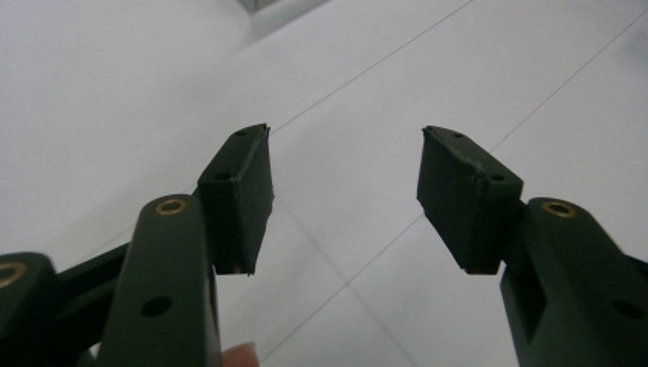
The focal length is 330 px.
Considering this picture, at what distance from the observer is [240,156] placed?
93 mm

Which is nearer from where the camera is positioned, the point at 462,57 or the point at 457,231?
the point at 457,231

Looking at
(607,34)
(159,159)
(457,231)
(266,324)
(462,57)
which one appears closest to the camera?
(457,231)

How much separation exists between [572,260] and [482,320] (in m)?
0.131

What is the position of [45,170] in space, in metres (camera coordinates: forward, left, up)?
(0.174, 0.148, 0.007)

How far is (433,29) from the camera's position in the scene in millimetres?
236

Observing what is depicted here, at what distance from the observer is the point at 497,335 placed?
17.3cm

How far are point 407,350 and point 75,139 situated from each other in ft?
0.687

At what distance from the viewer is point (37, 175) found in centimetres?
17.3

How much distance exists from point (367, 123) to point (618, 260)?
15.4cm

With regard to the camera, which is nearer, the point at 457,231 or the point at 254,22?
the point at 457,231

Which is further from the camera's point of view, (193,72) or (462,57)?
(462,57)

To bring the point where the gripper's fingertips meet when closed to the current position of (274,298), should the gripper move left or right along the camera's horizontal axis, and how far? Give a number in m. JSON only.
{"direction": "left", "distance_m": 0.030}

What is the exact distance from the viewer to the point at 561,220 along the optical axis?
0.073 metres

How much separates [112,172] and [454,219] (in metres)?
0.174

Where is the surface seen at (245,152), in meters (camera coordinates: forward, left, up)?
(0.096, 0.023, 0.009)

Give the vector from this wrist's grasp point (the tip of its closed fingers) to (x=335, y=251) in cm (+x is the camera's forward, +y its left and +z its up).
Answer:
(6.9, -0.1, -4.1)

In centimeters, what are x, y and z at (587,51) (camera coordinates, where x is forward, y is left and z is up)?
(24.8, -19.8, 10.0)

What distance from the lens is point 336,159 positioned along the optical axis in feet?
0.639

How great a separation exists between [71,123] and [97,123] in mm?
14

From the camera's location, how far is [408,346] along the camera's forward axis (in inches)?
6.55

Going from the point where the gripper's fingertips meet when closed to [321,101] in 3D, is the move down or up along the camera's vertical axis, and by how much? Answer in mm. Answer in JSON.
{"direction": "up", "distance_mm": 46}

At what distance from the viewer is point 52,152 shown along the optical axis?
17.8 centimetres

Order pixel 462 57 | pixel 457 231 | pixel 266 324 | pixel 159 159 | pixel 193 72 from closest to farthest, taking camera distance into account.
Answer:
pixel 457 231, pixel 266 324, pixel 159 159, pixel 193 72, pixel 462 57

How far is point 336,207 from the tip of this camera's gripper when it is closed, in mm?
79

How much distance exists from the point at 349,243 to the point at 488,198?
0.348 ft

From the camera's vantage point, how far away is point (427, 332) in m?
0.169
